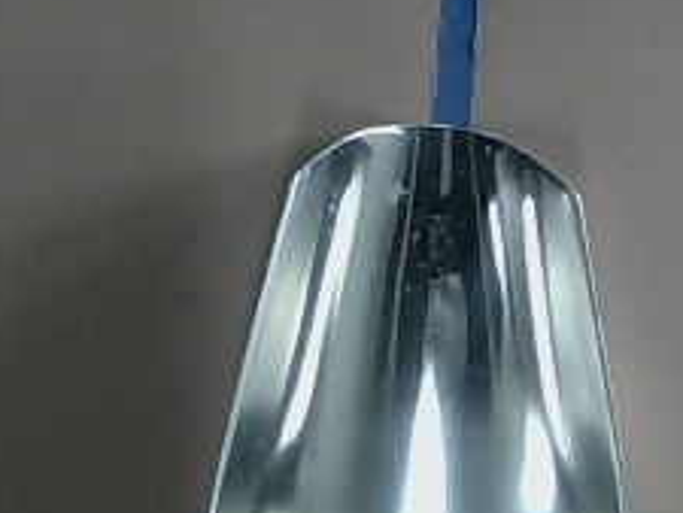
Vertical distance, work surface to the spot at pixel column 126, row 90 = 0.0in.
